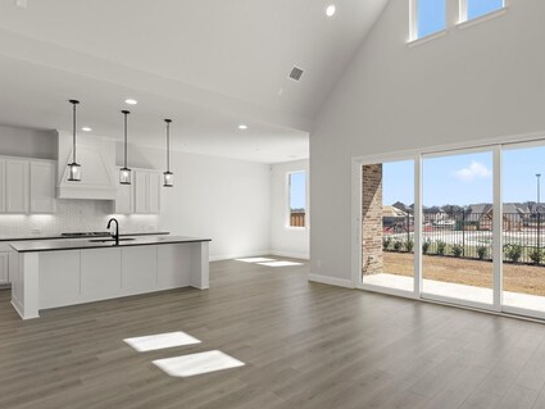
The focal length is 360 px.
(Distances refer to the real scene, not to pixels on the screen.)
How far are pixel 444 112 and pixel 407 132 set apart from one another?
0.62 m

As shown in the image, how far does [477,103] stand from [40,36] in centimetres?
539

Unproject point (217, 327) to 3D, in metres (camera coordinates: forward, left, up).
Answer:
(4.20, 0.63, -1.44)

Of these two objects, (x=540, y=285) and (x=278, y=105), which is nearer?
(x=540, y=285)

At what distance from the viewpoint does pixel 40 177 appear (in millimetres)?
7024

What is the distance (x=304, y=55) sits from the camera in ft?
19.0

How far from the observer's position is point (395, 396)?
8.41 ft

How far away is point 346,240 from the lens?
6407 millimetres

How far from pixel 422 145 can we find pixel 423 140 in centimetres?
8

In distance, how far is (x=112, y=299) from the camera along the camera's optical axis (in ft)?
18.5

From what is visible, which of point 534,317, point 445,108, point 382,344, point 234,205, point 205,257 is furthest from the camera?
point 234,205

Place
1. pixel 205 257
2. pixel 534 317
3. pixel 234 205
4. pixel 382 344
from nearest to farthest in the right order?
pixel 382 344 → pixel 534 317 → pixel 205 257 → pixel 234 205

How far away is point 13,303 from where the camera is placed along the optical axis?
5.35m

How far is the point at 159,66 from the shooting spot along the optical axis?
194 inches

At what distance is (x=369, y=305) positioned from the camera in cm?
511

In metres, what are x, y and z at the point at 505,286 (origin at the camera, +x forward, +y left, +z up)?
(4.66, -3.16, -1.11)

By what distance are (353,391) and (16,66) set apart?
15.7ft

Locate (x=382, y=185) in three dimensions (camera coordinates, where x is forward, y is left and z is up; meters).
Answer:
(6.10, -1.91, 0.33)

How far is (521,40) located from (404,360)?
4.22m

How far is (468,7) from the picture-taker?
511 cm

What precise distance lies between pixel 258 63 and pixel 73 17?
2414 mm

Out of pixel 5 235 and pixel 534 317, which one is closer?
pixel 534 317

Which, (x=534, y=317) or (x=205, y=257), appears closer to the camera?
(x=534, y=317)
